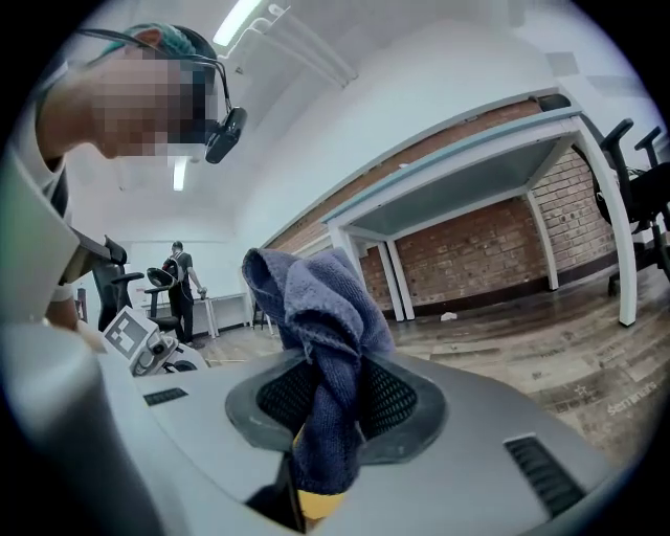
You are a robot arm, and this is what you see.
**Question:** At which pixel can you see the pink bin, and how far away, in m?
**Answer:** I can't tell, because I don't see any pink bin.

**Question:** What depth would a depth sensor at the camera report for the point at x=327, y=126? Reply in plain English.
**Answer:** 1.551 m, roughly.

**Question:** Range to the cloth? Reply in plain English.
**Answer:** About 0.087 m.

